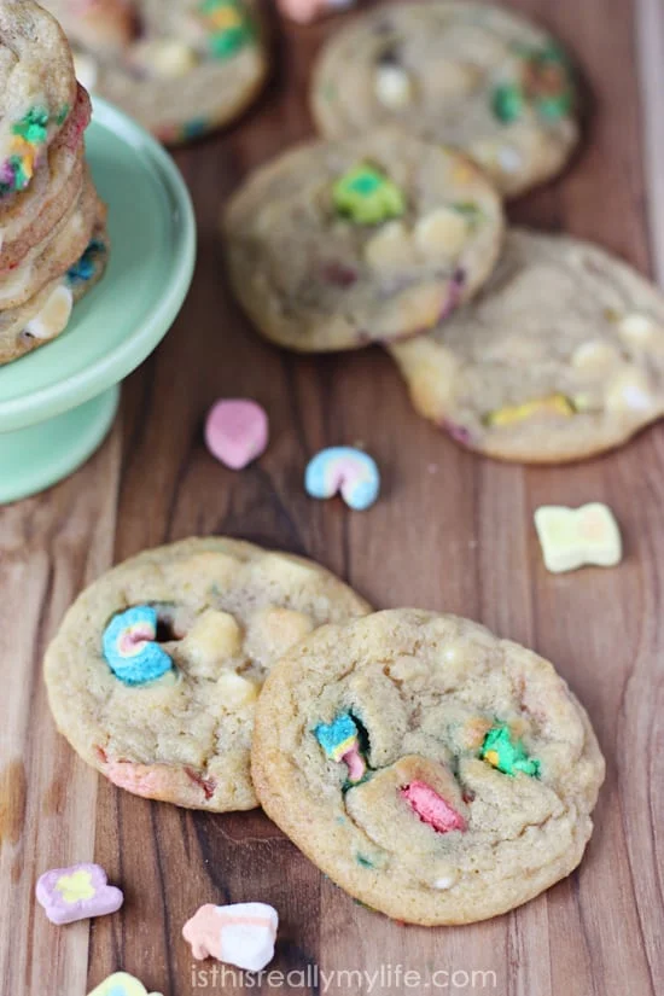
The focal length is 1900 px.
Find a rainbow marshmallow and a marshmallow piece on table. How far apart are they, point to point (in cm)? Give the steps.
Rainbow marshmallow: pixel (135, 646), depth ≈ 36.6 cm
Marshmallow piece on table: pixel (234, 933), depth ≈ 34.4 cm
Offset across the image ≈ 5.4 cm
Depth offset = 36.6 - 34.4 = 2.2 cm
Distance = sqrt(offset across the image^2 + depth offset^2) = sqrt(5.4^2 + 2.2^2) = 5.8 cm
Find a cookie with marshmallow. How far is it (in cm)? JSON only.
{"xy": [185, 663], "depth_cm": 36.8}
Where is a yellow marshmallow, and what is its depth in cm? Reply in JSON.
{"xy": [578, 536], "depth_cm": 39.7}
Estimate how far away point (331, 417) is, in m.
0.423
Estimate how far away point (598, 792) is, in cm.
36.2
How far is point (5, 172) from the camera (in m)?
0.330
